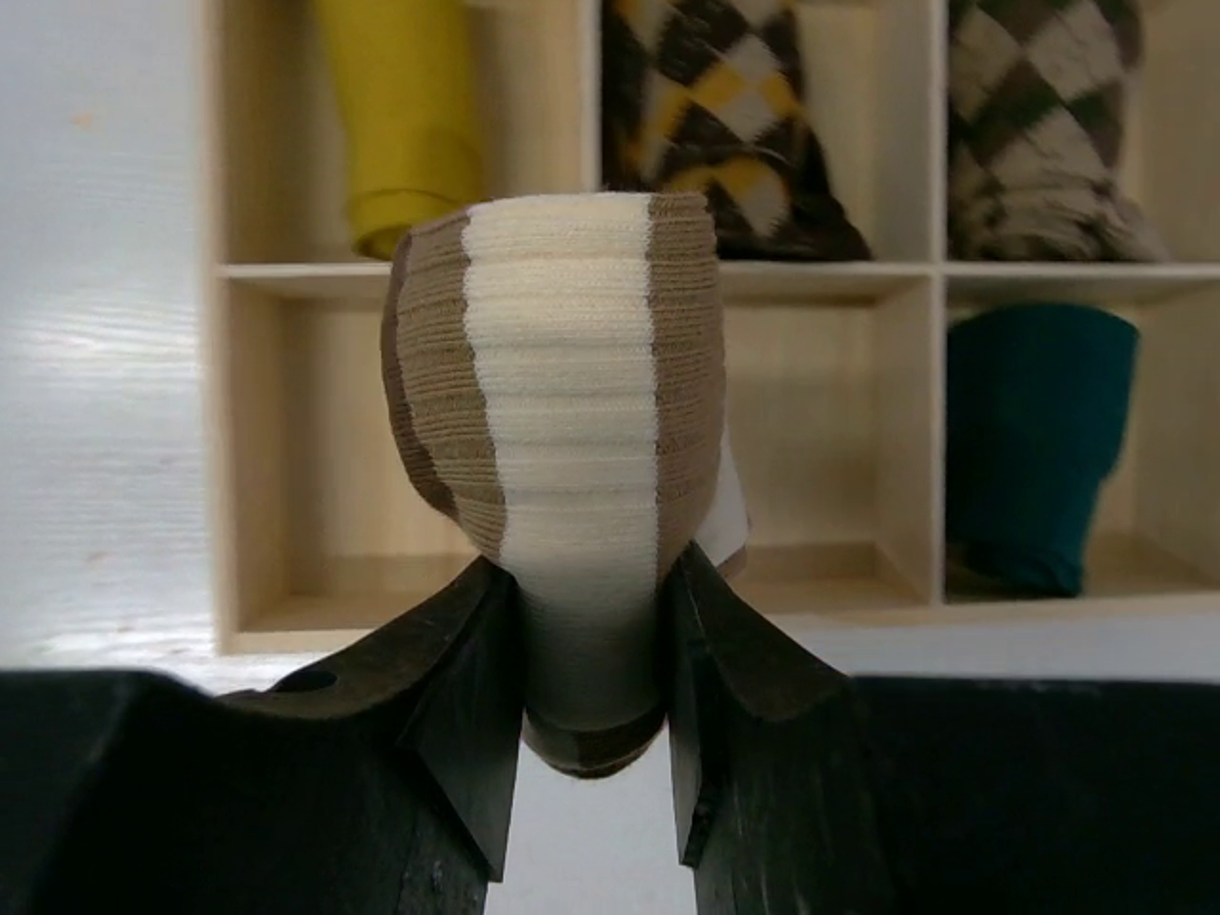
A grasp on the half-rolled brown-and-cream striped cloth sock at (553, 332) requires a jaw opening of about 4.6 cm.
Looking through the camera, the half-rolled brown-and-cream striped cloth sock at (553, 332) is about 9.8 cm away.
